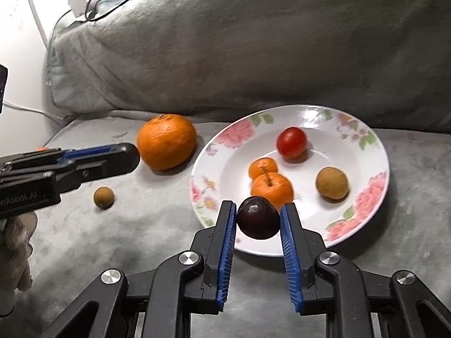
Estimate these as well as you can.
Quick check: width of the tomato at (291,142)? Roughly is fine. 3 cm
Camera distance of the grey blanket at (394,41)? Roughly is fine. 21 cm
